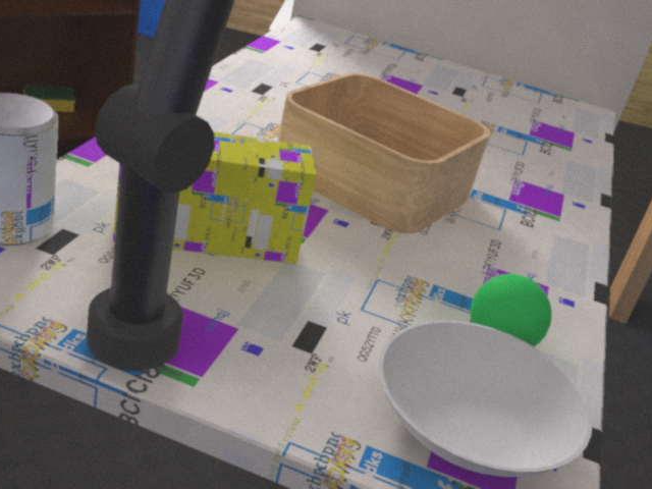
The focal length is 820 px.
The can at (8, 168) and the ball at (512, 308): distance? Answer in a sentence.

The Euclidean distance from the can at (8, 168) to the ball at (512, 308) measures 42.0 centimeters.

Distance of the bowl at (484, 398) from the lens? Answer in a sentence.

The estimated depth of the bowl at (484, 398) from the camera is 64.5 centimeters.

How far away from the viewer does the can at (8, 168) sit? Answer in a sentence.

As far as I can tell, the can at (8, 168) is 65.0 centimeters from the camera.

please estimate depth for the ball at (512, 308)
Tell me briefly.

The ball at (512, 308) is at a depth of 66.8 centimeters.

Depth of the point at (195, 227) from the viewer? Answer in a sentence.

The camera is separated from the point at (195, 227) by 72.8 centimeters.

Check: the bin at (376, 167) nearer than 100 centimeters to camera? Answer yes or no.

Yes.

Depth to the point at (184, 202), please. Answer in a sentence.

In this image, the depth of the point at (184, 202) is roughly 71.3 centimeters.

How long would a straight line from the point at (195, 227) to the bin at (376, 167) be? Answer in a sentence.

A straight line from the point at (195, 227) to the bin at (376, 167) would be 20.8 centimeters long.

